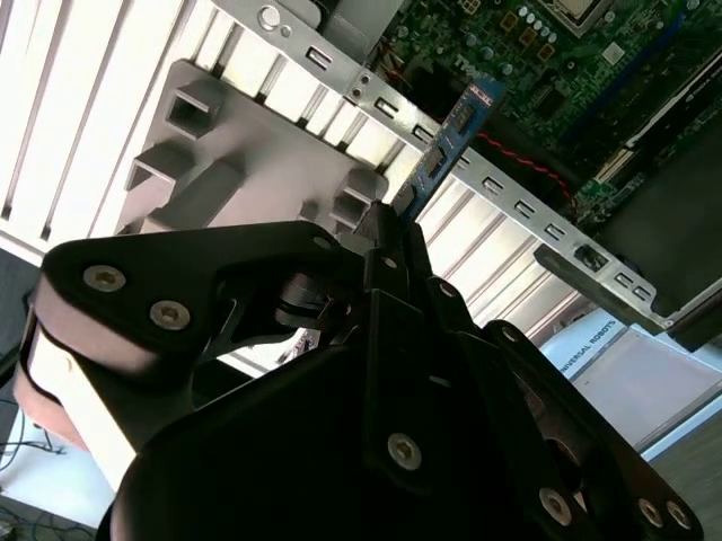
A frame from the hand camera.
(1) In this image, which is closer: the surface at (x=67, y=506) or the surface at (x=209, y=281)?
Solution: surface at (x=209, y=281)
(2) What's the distance to the surface at (x=329, y=185) from the camera position in millimetres? Number only.
Solution: 403
(3) Which would the camera see as farther away: the surface at (x=589, y=234) or the surface at (x=188, y=338)?
Solution: surface at (x=589, y=234)
(4) Distance of the surface at (x=671, y=17) from the lens in millimetres? Number only.
Solution: 317
(5) Guess how far the surface at (x=640, y=87) is from the lens. Give it in millimetres. Number only.
Solution: 310
